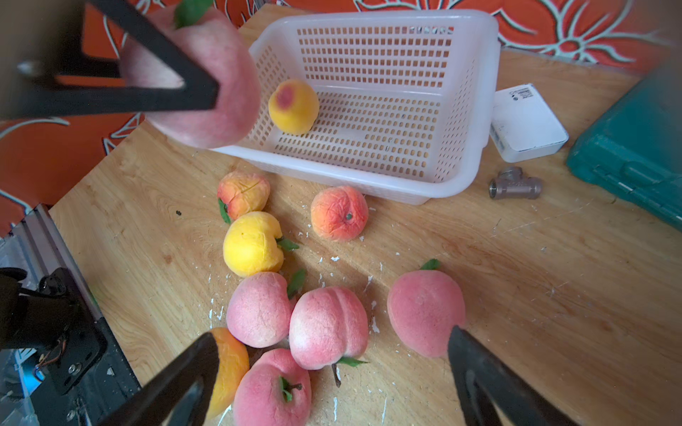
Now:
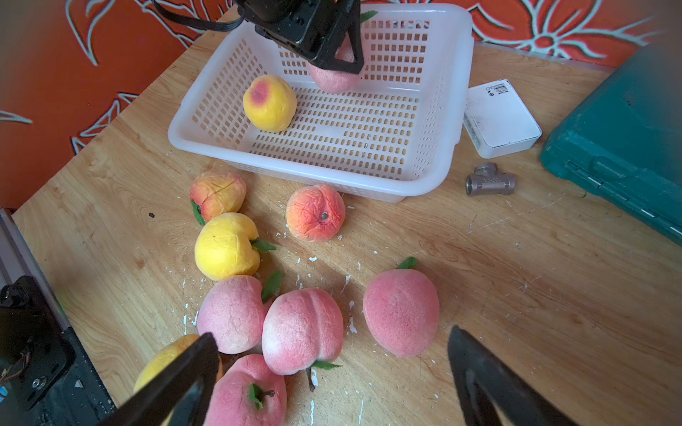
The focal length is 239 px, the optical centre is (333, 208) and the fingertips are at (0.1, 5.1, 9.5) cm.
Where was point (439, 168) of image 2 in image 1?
[467, 171]
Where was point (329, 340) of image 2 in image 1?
[356, 337]
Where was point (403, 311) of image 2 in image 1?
[430, 311]
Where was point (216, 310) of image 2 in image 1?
[246, 304]
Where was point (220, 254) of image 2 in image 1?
[248, 250]
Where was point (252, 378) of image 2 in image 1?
[280, 372]
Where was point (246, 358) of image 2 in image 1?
[273, 351]
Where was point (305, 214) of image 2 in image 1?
[330, 214]
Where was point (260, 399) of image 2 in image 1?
[289, 392]
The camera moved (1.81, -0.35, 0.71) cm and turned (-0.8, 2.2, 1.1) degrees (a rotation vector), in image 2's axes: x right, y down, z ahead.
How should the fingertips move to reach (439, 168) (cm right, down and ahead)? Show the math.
Same point in image 1: (467, 171)
Lens distortion: small
Without the rotation = (467, 171) rotated by (0.8, -2.2, -1.1) degrees = (455, 166)
Parallax in x = 455 − 439 = 16 px
Pixels from centre = 455 − 333 = 122 px
Depth = (focal length × move right − pixels from centre × move ahead) ÷ parallax = (239 × 1.81 − 122 × 0.71) ÷ 16 = (432.59 − 86.62) ÷ 16 = 345.97 ÷ 16 = 21.6 cm
Right of the camera ≈ 9.5 cm
Down from the camera ≈ -3.3 cm
From the fingertips = (right, down, depth) − fingertips = (9.5, -3.3, 21.6) − (0.1, 5.1, 9.5) = (9.4, -8.4, 12.1) cm
Between the fingers? no
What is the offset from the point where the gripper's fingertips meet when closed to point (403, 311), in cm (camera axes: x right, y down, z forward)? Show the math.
Same point in image 1: (430, 311)
Lens distortion: small
Without the rotation = (430, 311) rotated by (0.8, -2.2, -1.1) degrees = (421, 304)
Parallax in x = 421 − 403 = 18 px
Pixels from centre = 421 − 333 = 88 px
Depth = (focal length × move right − pixels from centre × move ahead) ÷ parallax = (239 × 1.81 − 88 × 0.71) ÷ 18 = (432.59 − 62.48) ÷ 18 = 370.11 ÷ 18 = 20.6 cm
Right of the camera ≈ 6.0 cm
Down from the camera ≈ 8.3 cm
From the fingertips = (right, down, depth) − fingertips = (6.0, 8.3, 20.6) − (0.1, 5.1, 9.5) = (5.9, 3.2, 11.1) cm
Between the fingers? no
